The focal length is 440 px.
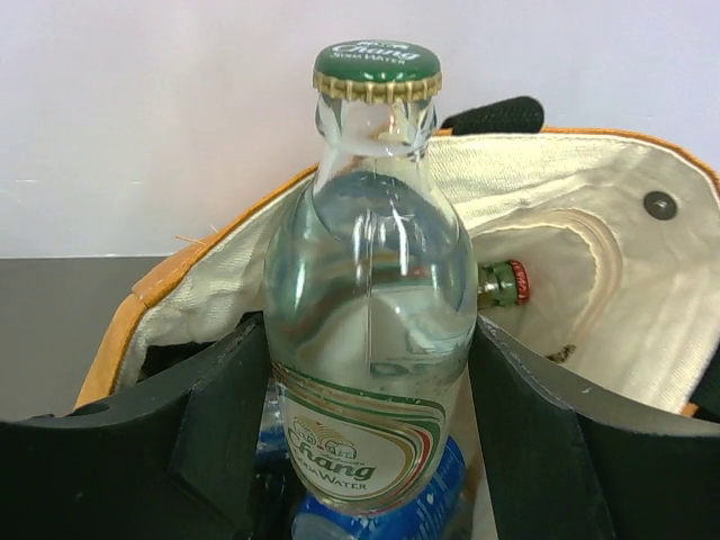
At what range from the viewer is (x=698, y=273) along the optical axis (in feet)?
0.593

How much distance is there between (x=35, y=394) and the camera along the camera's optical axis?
0.324m

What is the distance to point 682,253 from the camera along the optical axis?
0.613 ft

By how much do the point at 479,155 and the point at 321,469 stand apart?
0.383ft

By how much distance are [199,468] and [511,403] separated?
0.067 m

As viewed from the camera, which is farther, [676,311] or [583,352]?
[583,352]

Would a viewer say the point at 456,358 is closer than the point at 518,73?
Yes

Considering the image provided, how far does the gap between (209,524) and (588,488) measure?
74 mm

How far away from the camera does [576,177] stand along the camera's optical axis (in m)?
0.174

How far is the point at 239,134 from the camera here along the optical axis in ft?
0.995

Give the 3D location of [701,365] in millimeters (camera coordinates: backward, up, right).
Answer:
(-163, -35, 126)

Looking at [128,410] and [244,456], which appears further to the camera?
[244,456]

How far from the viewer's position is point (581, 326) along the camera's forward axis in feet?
0.744

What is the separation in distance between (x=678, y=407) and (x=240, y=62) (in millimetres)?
274

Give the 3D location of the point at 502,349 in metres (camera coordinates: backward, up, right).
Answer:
(-0.110, -0.020, 0.034)

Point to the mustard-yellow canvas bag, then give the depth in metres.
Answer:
[585, 215], 0.213 metres

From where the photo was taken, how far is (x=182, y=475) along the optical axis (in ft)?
0.257

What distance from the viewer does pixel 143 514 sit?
68 millimetres
